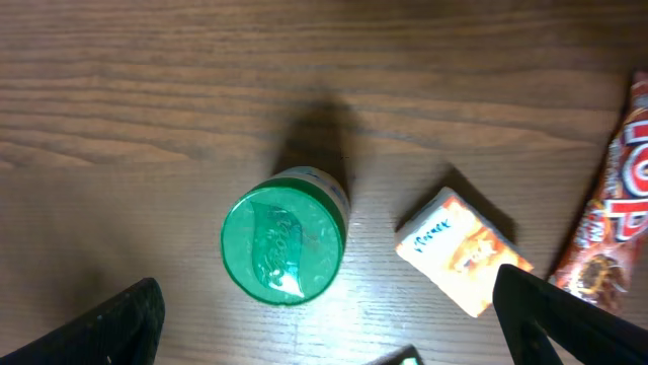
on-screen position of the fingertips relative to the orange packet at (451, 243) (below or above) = Below.
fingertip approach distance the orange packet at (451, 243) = 10 centimetres.
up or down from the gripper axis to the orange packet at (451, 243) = Down.
